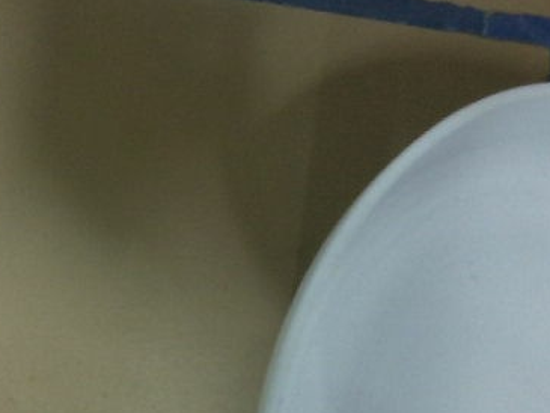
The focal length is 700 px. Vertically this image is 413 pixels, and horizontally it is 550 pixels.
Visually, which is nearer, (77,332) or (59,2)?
(59,2)

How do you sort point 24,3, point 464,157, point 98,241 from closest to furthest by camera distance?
point 464,157, point 24,3, point 98,241

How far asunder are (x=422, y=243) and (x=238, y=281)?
0.079 metres

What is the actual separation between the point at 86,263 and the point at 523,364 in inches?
5.96

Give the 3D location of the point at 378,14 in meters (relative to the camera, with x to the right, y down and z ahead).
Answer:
(0.035, -0.066, 0.251)

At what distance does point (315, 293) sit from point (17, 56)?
0.131m

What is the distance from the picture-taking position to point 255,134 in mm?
251

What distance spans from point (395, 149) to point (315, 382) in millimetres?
104

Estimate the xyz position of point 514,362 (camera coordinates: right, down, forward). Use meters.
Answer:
(0.075, 0.050, 0.228)

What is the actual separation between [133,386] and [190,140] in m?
0.097

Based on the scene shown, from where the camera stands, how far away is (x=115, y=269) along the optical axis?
0.251m

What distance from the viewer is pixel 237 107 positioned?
248 mm

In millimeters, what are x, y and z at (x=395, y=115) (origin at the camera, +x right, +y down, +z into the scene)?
(43, -33, 260)

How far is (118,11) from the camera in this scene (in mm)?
234

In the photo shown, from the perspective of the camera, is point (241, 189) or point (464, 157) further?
point (241, 189)

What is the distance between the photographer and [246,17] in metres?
0.243

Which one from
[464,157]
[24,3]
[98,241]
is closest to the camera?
[464,157]

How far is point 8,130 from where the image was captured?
235mm

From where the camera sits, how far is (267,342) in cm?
26.9

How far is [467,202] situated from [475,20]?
80mm

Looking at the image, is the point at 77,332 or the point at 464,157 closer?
the point at 464,157

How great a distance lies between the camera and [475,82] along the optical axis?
0.264 metres

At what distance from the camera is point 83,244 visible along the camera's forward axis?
0.247m
